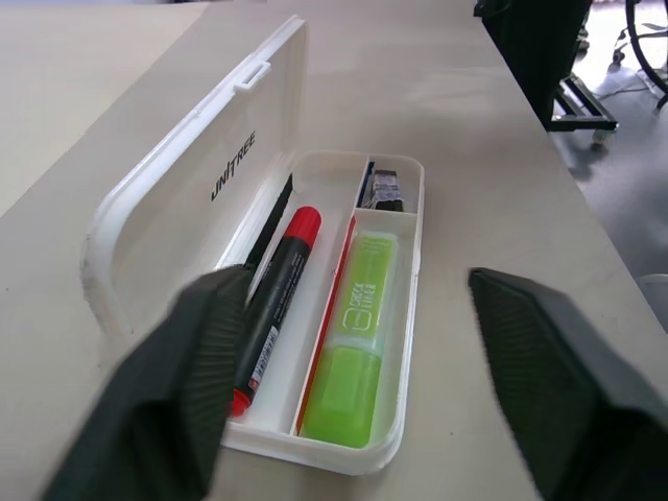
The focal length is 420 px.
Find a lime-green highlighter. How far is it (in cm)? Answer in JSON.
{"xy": [341, 397], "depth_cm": 14.3}
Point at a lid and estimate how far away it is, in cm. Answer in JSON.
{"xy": [205, 190], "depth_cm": 15.7}
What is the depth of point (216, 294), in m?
0.084
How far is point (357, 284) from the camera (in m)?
0.183
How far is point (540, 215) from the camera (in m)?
0.237
